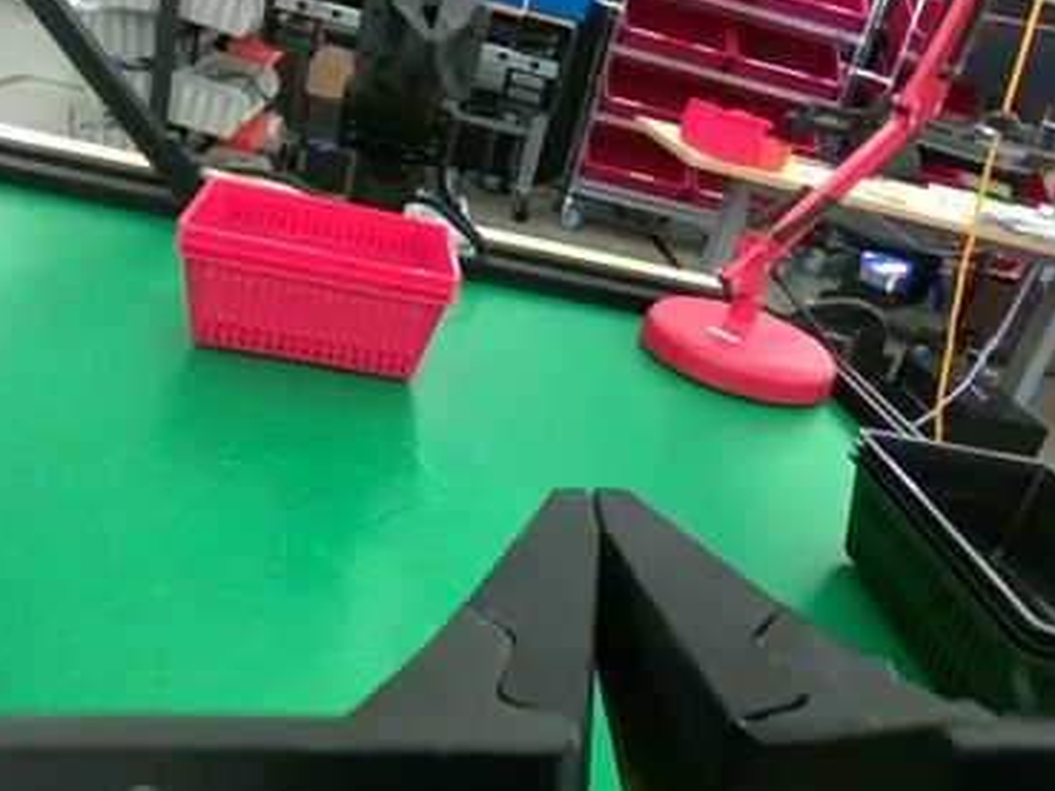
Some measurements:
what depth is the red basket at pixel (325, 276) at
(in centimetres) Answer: 48.6
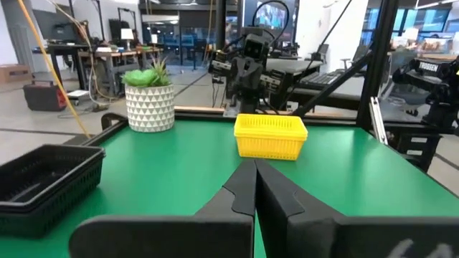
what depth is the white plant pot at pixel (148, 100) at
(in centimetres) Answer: 62.3
